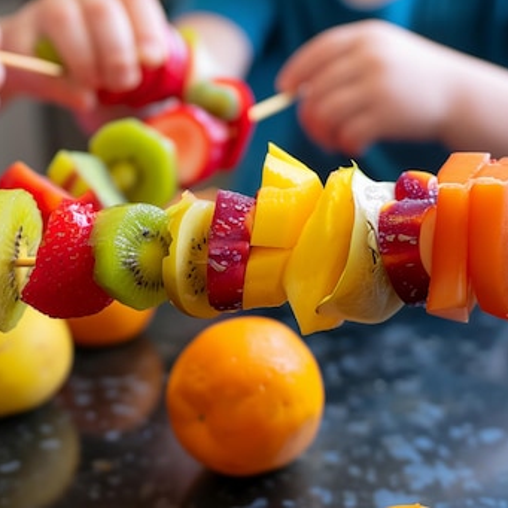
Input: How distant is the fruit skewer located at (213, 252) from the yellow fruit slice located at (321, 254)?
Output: 3.4 centimeters
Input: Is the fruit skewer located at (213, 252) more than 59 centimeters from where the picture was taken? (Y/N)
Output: N
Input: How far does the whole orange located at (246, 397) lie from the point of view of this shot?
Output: 48.1 centimeters
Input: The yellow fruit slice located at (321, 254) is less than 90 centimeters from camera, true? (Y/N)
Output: Y
